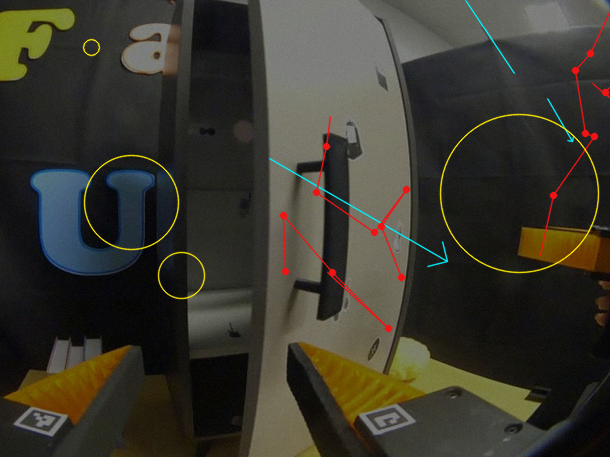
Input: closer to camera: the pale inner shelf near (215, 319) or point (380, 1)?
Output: the pale inner shelf near (215, 319)
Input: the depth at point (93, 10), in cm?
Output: 54.7 centimetres
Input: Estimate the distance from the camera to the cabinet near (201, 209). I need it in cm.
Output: 60.9 centimetres
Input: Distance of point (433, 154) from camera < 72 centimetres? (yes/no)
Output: no
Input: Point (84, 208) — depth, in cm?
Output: 59.4 centimetres
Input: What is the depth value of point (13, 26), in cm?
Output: 38.4 centimetres
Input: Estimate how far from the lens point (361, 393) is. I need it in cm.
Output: 10.9 centimetres
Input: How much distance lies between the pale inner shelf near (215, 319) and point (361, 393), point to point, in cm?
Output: 40.6 centimetres
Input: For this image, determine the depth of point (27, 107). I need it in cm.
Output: 47.4 centimetres
